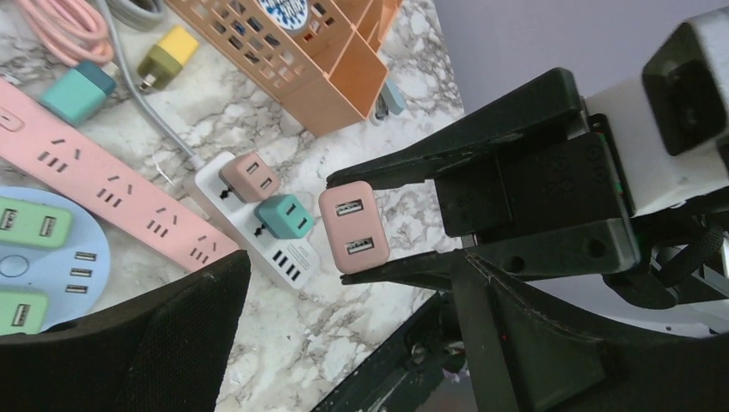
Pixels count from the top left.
Should I advise someone starting from the white power strip near (284, 257) to search to the left in the image for the pink power strip near (46, 149)?
Yes.
If the pink power strip near (46, 149) were moved to exactly where the white power strip near (284, 257) is, would it look bigger in the photo?
No.
Would sliding the white power strip near (284, 257) leftward in the image start closing the horizontal gap to the pink power strip near (46, 149)?
Yes.
If a background remover erased everything farther away than the nearer of the white power strip near (284, 257) and the pink power strip near (46, 149), would the white power strip near (284, 257) be erased?
Yes.
Cropping in from just one edge, from which edge, top or bottom, would the white power strip near (284, 257) survive longer than the pink power strip near (46, 149)?
Top.
